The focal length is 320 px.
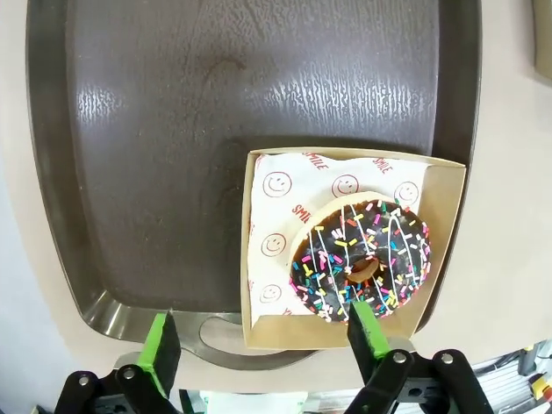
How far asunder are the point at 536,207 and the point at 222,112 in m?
0.289

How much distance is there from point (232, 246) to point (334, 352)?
0.146 m

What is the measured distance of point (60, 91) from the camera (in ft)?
0.557

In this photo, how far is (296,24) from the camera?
16.9 centimetres

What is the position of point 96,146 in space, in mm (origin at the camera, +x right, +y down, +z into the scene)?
(-123, -42, 191)

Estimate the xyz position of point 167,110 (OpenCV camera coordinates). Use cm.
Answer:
(-6.8, -6.1, 18.6)

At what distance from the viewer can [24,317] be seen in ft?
0.848

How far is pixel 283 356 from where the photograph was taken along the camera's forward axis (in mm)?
232

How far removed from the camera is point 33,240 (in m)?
0.219

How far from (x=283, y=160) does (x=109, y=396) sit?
0.469ft

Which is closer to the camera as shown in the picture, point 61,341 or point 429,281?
point 429,281

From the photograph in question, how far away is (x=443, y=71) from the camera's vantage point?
17.9 centimetres

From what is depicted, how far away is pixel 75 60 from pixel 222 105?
0.359 feet

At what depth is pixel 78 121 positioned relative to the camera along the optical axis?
184mm

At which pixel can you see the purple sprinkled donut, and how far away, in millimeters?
(359,260), 187 millimeters

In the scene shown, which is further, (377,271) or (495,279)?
(495,279)

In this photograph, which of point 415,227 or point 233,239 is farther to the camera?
point 233,239

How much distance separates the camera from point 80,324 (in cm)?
25.5
